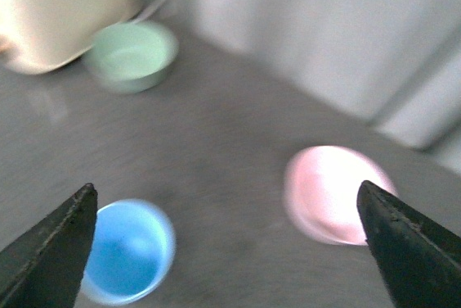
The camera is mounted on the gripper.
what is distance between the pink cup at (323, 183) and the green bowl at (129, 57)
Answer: about 347 mm
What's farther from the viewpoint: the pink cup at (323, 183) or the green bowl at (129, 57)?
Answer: the green bowl
